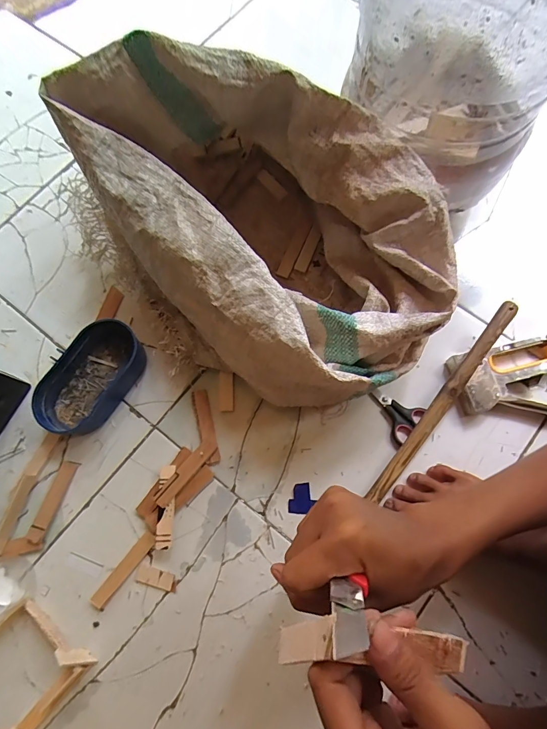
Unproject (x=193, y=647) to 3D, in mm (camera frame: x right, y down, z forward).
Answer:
(-93, 331, 407)

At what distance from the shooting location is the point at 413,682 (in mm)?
169

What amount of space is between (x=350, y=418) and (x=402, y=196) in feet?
0.867

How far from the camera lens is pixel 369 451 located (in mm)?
470

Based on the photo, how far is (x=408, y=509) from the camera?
0.911 feet

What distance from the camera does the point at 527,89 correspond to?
353 millimetres

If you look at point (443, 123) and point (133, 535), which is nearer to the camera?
point (443, 123)

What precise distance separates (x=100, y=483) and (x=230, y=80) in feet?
1.550

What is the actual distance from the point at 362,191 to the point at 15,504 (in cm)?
54.6

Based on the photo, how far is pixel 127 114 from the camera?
16.45 inches

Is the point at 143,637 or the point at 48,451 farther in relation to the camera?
the point at 48,451

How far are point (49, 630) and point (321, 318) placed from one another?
47.3 centimetres

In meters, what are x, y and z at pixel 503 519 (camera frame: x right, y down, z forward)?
(0.178, 0.121, 0.271)

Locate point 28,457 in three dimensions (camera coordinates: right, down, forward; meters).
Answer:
(-0.315, 0.122, 0.474)

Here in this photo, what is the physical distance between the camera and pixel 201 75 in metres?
0.377

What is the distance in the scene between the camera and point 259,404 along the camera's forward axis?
490mm

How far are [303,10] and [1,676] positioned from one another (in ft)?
4.037

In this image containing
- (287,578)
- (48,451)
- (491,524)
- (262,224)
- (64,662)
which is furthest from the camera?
(262,224)

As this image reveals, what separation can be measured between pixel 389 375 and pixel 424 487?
0.521ft

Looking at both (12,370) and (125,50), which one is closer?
(125,50)

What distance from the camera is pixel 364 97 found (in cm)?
43.6

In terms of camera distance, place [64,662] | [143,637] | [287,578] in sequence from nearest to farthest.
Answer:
[287,578] → [64,662] → [143,637]

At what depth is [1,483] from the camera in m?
0.468
